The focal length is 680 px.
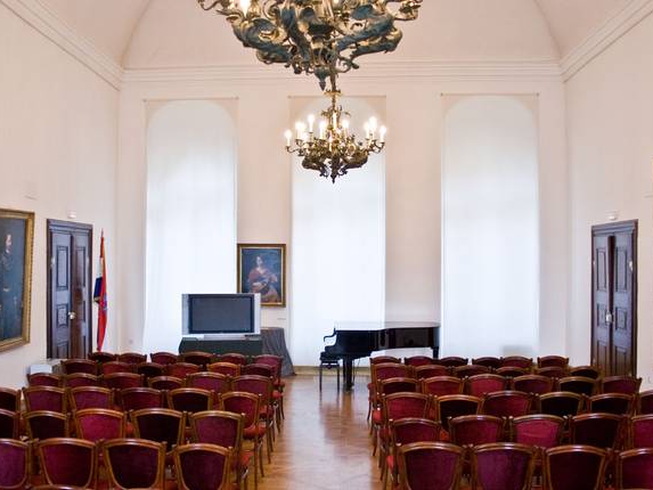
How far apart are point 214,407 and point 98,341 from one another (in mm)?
6963

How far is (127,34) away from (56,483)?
11.9 metres

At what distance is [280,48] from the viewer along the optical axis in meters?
6.29

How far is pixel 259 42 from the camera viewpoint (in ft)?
20.3

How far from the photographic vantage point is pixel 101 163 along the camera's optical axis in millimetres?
14167

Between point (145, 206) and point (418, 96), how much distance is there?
656 cm

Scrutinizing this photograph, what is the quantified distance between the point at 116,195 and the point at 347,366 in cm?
672

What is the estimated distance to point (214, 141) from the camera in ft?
51.2

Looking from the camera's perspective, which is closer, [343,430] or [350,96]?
[343,430]

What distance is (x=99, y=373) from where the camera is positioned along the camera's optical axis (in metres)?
9.26

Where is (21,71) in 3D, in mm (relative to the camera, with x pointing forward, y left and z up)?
(10621, 4833, 2750)

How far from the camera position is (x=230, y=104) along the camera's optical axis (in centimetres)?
1529

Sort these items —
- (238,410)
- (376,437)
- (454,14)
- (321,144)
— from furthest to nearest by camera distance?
(454,14) > (321,144) > (376,437) > (238,410)

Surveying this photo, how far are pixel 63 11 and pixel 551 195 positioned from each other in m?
10.3

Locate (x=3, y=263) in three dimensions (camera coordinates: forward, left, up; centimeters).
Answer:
(994, 478, -28)

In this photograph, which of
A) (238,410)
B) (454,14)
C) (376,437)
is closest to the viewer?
(238,410)

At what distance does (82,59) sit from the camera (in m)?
13.0

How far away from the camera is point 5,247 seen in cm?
999

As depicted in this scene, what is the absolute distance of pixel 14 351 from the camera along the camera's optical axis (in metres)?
10.4

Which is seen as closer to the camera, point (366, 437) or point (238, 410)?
point (238, 410)

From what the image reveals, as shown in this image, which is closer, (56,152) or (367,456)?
(367,456)

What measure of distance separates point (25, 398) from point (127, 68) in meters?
10.0

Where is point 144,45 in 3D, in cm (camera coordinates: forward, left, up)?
(1505, 406, 446)
